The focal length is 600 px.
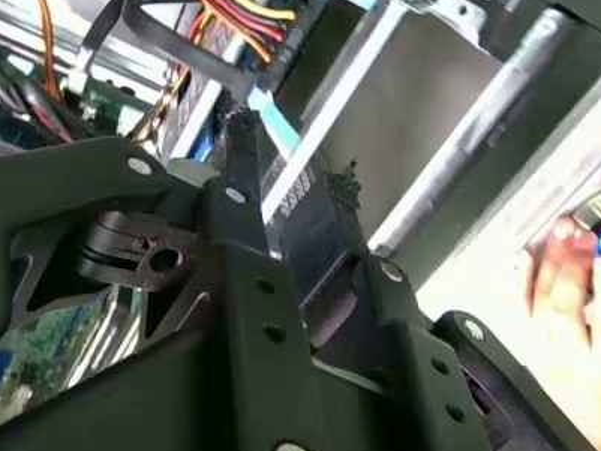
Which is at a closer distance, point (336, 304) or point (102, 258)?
point (102, 258)

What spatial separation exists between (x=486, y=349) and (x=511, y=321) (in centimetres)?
39.8

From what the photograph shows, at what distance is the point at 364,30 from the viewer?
0.195 metres

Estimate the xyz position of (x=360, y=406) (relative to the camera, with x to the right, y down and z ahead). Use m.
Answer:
(0.009, 0.026, 0.088)

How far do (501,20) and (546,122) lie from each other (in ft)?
0.120

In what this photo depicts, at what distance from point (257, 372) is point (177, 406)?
11 mm

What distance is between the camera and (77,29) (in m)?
0.321

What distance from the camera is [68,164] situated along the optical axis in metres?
0.096

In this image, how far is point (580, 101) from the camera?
0.197m

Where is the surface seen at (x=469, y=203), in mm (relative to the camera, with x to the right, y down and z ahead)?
(58, -8, 213)

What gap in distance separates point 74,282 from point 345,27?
0.130 m

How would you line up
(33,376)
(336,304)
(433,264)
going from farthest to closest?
(33,376) > (433,264) > (336,304)

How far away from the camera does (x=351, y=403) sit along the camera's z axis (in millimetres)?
88

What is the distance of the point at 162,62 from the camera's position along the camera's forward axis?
33.9cm

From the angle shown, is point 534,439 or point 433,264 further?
point 433,264

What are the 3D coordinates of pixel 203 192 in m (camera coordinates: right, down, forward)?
(-0.019, -0.006, 0.114)

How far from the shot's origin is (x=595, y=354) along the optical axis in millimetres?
445

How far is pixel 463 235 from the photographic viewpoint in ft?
0.724

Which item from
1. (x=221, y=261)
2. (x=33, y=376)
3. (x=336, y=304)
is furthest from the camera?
(x=33, y=376)

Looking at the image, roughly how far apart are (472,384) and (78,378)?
11.69 inches

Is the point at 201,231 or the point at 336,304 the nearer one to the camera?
the point at 201,231

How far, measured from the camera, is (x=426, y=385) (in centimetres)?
8.8
